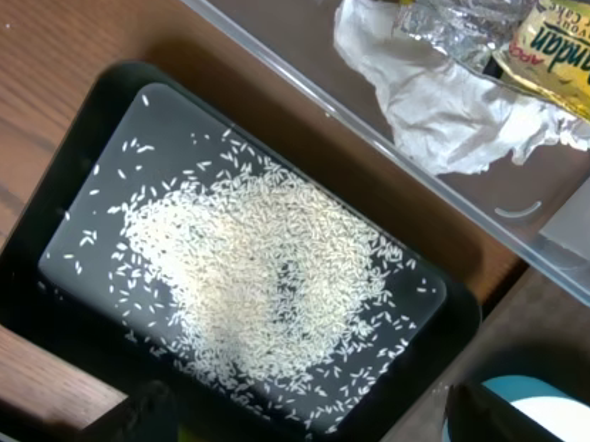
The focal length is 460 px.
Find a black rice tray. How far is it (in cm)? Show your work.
Pixel: (81, 293)
Opposite edges: (46, 173), (396, 419)
Apparent size = √((396 − 46)² + (419 − 173)²) = 428 px
Actual size ≈ 28.1 cm
Depth = focal length × actual size ÷ apparent size = 460 × 28.1 ÷ 428 = 30.2 cm
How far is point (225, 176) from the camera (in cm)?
29.9
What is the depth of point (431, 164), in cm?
29.1
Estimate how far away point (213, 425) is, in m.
0.328
